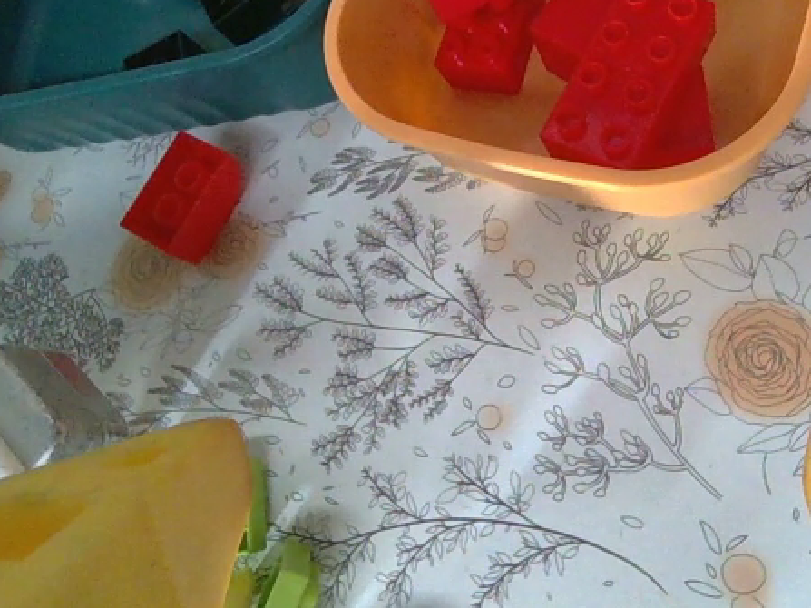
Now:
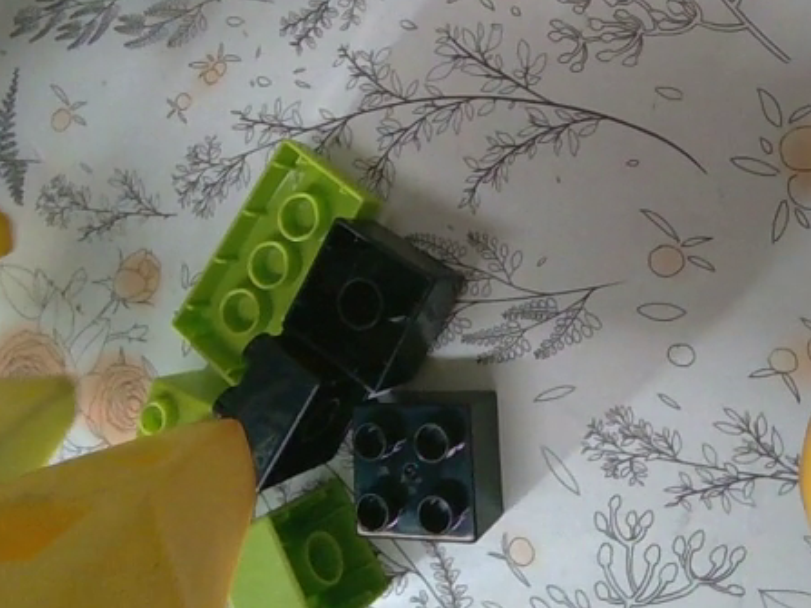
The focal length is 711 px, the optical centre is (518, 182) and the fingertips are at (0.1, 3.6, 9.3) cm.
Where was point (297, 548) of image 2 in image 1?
out of view
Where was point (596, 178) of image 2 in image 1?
[579, 596]
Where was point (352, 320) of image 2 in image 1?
out of view
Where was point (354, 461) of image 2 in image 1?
out of view
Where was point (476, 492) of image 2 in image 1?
out of view
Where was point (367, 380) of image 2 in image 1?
out of view
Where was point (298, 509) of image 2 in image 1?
out of view
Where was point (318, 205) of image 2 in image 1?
out of view
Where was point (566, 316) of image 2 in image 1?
out of view
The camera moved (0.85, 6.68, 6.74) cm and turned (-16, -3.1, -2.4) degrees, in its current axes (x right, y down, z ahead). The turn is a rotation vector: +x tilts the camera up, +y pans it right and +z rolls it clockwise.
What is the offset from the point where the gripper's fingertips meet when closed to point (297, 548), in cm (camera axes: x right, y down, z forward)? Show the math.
Same point in image 1: out of view, so can't triangulate
Depth ≈ 17.0 cm
Right of the camera = (x - centre x) × depth / focal length = (297 - 518) × 17.0 / 711 = -5.3 cm
Down from the camera = (y - centre y) × depth / focal length = (548 - 182) × 17.0 / 711 = 8.8 cm
Offset = (right, down, depth) - fingertips = (-5.3, 8.8, 17.0) - (0.1, 3.6, 9.3) = (-5.4, 5.2, 7.7) cm
Would closing now pinch that exact spot? no
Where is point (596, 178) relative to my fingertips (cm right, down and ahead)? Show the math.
Same point in image 1: (579, 596)
Lens distortion: small
Without the rotation = (579, 596) rotated by (16, 3.1, 2.4) degrees = (598, 366)
Disparity in y = 366 - 178 = 188 px
Pixels from centre = 366 - 182 = 184 px
Depth = (focal length × move down - pixels from centre × move ahead) / disparity = (711 × 6.68 - 184 × 6.74) / 188 = (4749.48 - 1240.16) / 188 = 3509.32 / 188 = 18.7 cm
Right of the camera = (x - centre x) × depth / focal length = (596 - 518) × 18.7 / 711 = 2.1 cm
Down from the camera = (y - centre y) × depth / focal length = (178 - 182) × 18.7 / 711 = -0.1 cm
Offset = (right, down, depth) - fingertips = (2.1, -0.1, 18.7) - (0.1, 3.6, 9.3) = (2.0, -3.7, 9.4) cm
Would closing now pinch that exact spot? no
